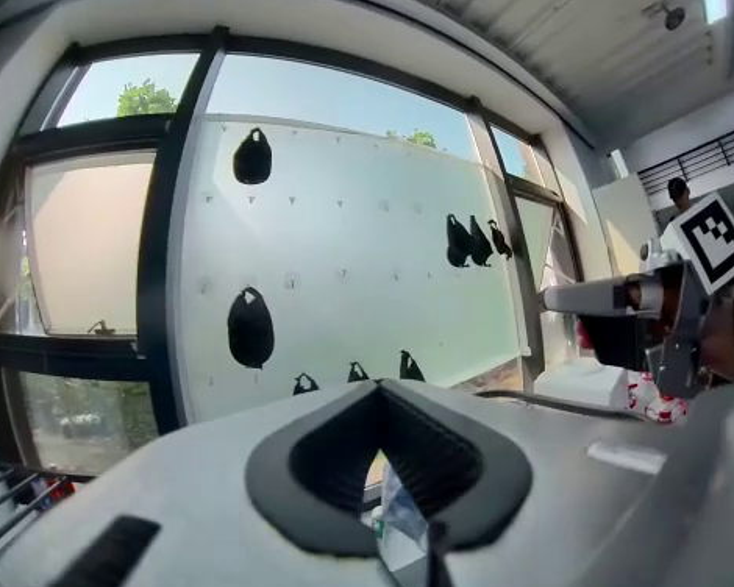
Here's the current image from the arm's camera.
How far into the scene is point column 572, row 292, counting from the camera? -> about 16.5 centimetres
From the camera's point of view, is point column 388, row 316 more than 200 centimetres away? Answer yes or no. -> no
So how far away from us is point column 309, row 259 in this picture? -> about 85.3 centimetres
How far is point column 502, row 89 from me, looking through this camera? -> about 118.9 centimetres
